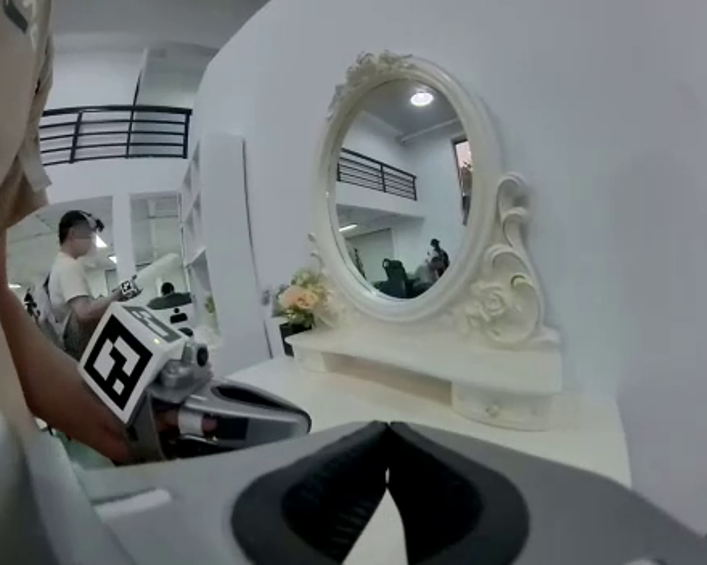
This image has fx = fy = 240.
(1) So how far away from us is the surface at (437, 326) in this picture? (in cm) Round it. Return JSON.
Solution: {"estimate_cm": 52}
(2) What's the depth to the surface at (489, 336)? (in cm) Round it. Return JSON.
Solution: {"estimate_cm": 43}
(3) What depth does the camera see the surface at (174, 421) at? (in cm) Round it. Return JSON.
Solution: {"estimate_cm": 14}
(4) What distance is the surface at (503, 268) from the camera at? (in cm) Round it. Return JSON.
Solution: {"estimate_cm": 41}
(5) From the camera, how far is the surface at (461, 405)? (in cm) Round it. Return JSON.
Solution: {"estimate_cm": 37}
(6) How far away from the viewer does the surface at (542, 249) sit? (in cm) Round it. Return JSON.
Solution: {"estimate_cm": 38}
